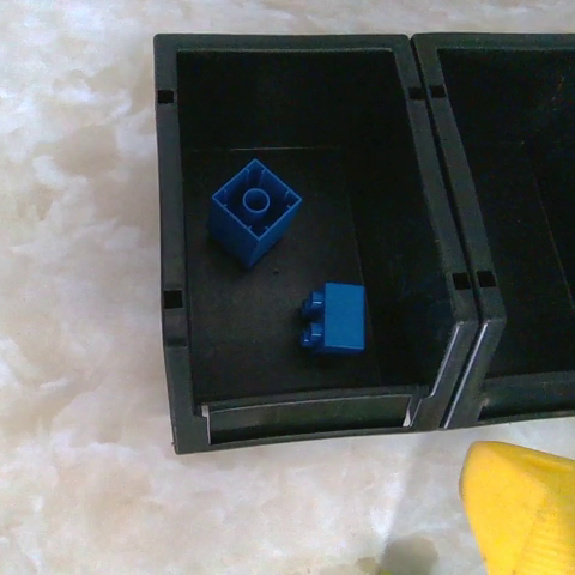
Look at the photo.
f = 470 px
in this photo, which way does the blue lego at [253, 209] have to slide to end up at the black bin at [522, 104]: right or left? Answer: Right.
quick one: in the image, would the blue lego at [253, 209] go down or up to get to the black bin at [522, 104]? Answer: Up.
